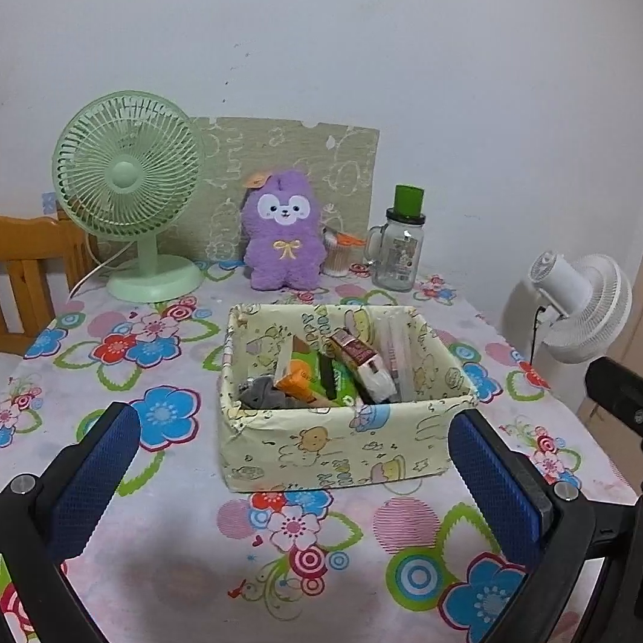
To keep the green desk fan in view, which half of the photo should you cover, the right or left?
1) left
2) right
=> 2
Which half of the photo could be discarded by mistake without losing the green desk fan, left or right?
1) left
2) right
=> 2
After a horizontal flip of the image, would the green lid sit on the left side of the purple plush toy?
1) yes
2) no
=> 1
Pick the item nearer the photo's right edge: the purple plush toy or the green lid?
1) the purple plush toy
2) the green lid
=> 2
